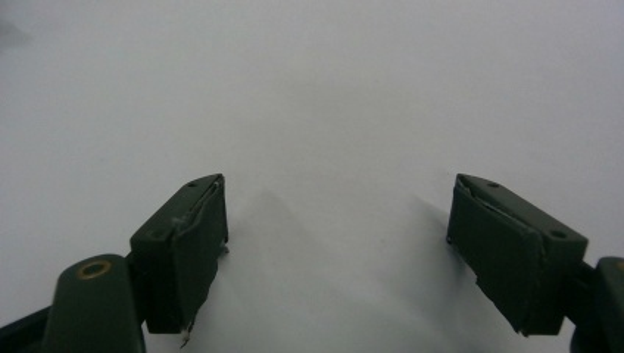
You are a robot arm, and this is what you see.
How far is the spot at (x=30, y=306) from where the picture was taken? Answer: 9.5cm.
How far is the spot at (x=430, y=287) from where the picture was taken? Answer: 10.0cm.
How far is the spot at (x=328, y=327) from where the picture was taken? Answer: 9.4cm.
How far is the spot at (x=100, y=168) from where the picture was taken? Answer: 11.8cm.
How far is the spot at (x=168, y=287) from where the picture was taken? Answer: 6.1cm.
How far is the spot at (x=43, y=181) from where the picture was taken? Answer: 11.6cm.
